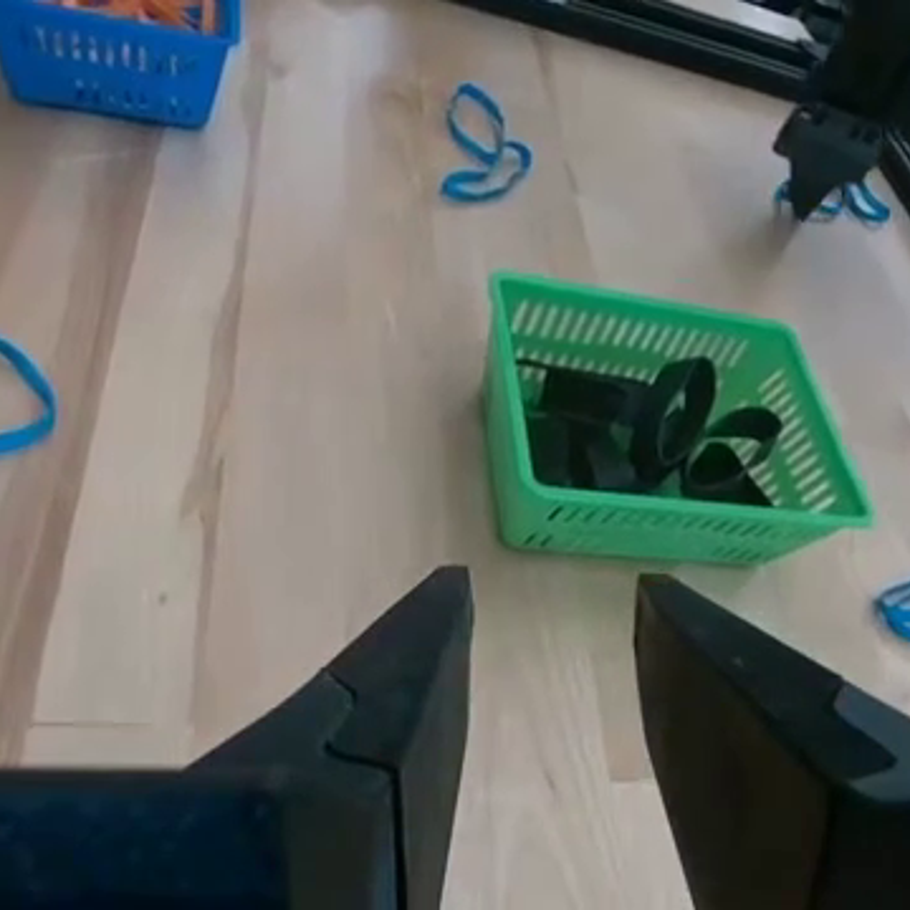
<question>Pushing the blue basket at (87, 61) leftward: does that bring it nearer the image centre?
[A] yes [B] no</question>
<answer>[B] no</answer>
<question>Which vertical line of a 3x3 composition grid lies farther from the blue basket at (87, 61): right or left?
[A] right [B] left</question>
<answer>[A] right</answer>
